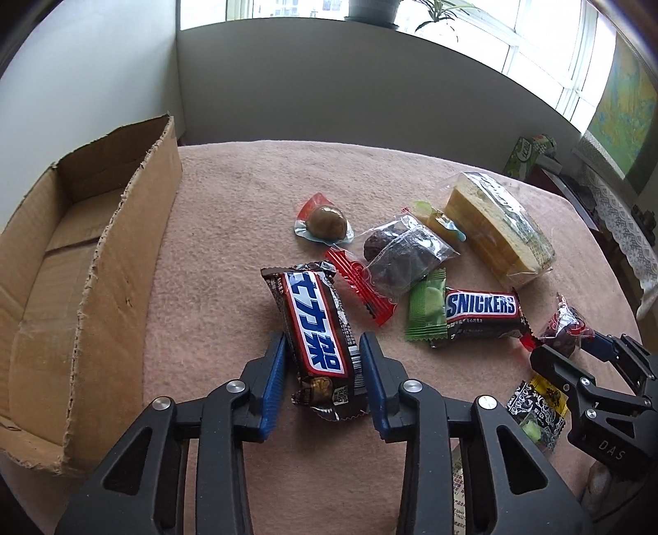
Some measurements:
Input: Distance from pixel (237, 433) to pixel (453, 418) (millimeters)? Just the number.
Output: 68
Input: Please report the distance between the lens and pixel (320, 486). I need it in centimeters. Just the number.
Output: 8.2
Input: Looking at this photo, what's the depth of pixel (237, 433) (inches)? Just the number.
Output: 2.4
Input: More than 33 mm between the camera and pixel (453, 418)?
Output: Yes
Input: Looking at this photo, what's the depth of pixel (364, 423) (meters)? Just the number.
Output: 0.102
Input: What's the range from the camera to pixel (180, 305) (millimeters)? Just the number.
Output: 129
